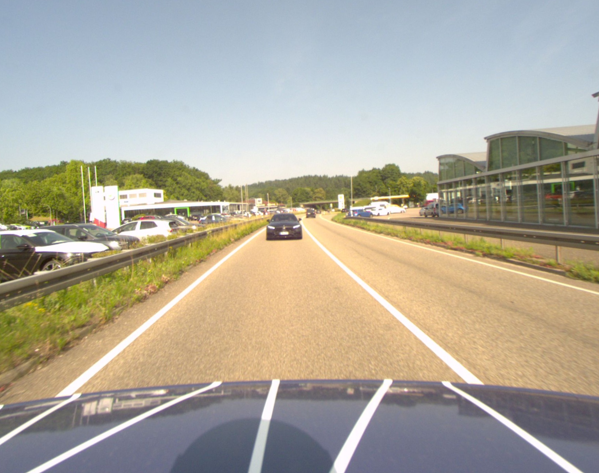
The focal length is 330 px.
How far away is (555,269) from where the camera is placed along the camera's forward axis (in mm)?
7966

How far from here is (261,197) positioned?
243 feet

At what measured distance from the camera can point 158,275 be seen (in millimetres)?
7554

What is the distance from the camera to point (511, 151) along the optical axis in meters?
23.8

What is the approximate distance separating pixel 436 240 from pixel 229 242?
29.8 feet

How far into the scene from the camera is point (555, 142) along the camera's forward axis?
64.9ft

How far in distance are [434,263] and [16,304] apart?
970 centimetres

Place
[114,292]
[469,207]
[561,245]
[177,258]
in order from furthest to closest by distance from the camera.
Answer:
[469,207]
[177,258]
[561,245]
[114,292]

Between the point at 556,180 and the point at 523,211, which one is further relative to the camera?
the point at 556,180

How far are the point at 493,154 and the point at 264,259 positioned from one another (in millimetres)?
23051

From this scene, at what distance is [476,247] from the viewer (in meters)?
11.3

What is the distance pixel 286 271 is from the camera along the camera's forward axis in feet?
29.9

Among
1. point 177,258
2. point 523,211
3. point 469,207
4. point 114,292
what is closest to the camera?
point 114,292

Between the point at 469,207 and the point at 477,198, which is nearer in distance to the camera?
the point at 477,198

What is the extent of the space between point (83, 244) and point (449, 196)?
33.2 meters

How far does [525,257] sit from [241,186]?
1656 inches

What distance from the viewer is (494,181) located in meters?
26.8

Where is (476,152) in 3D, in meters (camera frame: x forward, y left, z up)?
(32.28, -16.58, 8.05)

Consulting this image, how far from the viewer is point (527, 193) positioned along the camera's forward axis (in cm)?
2687

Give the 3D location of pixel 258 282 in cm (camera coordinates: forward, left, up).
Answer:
(787, 100, -107)

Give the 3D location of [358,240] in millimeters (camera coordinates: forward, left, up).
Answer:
(16996, -2855, -187)

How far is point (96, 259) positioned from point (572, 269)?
462 inches

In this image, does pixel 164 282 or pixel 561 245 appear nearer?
pixel 164 282
